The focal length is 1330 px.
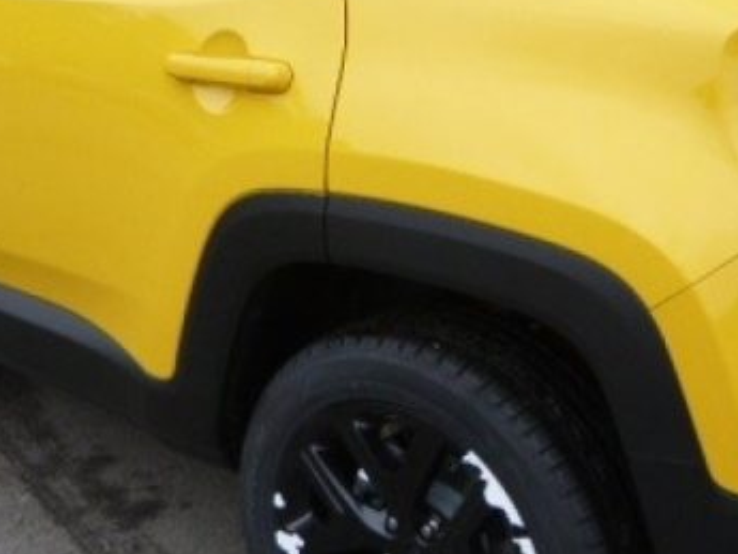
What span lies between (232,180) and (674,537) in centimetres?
91

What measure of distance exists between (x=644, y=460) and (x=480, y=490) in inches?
12.0

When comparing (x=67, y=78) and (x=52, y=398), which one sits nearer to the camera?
(x=67, y=78)

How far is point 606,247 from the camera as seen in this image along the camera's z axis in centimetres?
180

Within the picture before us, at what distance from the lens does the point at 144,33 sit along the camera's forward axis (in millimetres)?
2355

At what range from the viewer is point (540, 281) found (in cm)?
189

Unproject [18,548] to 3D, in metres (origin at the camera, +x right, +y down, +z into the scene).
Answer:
(-0.77, 0.59, 3.02)

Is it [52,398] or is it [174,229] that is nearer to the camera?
[174,229]

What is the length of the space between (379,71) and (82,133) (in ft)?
2.36

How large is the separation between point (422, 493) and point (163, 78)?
0.84 meters

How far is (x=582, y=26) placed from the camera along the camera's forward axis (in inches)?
72.6

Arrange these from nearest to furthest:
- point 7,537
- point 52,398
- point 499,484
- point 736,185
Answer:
point 736,185
point 499,484
point 7,537
point 52,398

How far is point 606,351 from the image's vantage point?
6.07 feet

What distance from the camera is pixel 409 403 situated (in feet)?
6.93

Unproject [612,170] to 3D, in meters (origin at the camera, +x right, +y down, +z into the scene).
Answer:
(0.33, -0.15, 1.79)

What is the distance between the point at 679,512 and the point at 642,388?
0.19m

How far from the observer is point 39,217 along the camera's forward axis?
8.67 ft

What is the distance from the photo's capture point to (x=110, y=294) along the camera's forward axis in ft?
8.44

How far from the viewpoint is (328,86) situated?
6.85 feet

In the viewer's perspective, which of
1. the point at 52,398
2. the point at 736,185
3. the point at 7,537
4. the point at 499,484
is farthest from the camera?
the point at 52,398

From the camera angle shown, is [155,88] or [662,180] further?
[155,88]

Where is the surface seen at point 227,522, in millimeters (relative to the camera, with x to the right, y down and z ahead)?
(-321, 556, 3113)

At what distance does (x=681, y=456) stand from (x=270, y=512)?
852mm
